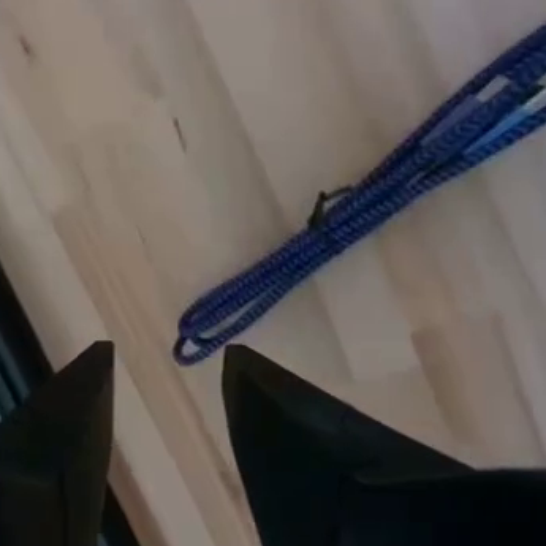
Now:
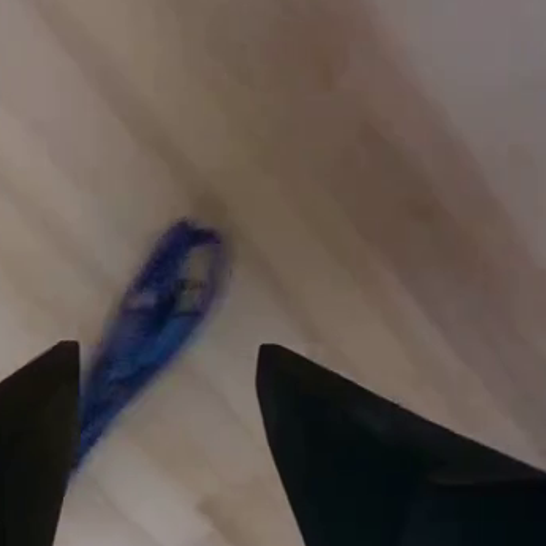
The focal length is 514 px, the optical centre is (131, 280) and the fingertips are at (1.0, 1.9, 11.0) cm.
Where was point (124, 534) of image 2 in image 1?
[330, 357]
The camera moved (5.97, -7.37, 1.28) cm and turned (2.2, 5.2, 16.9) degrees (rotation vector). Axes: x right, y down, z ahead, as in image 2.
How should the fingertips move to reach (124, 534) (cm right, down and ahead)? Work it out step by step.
In image 1: (330, 357)
Lens distortion: small
Corrected for the turn = (330, 357) rotated by (-2.2, -5.2, -16.9) degrees = (295, 321)
Parallax in y = 321 - 534 = -213 px
Pixels from centre = 321 - 280 = 41 px
Depth = (focal length * move down - pixels from centre * move ahead) / parallax = (514 * (-7.37) - 41 * 1.28) / (-213) = (-3788.18 - 52.48) / (-213) = -3840.66 / (-213) = 18.0 cm
Right of the camera = (x - centre x) * depth / focal length = (124 - 131) * 18.0 / 514 = -0.2 cm
Down from the camera = (y - centre y) * depth / focal length = (534 - 280) * 18.0 / 514 = 8.9 cm
From the fingertips = (right, down, depth) - fingertips = (-0.2, 8.9, 18.0) - (1.0, 1.9, 11.0) = (-1.2, 7.0, 7.0) cm
Would closing now pinch that exact spot? no
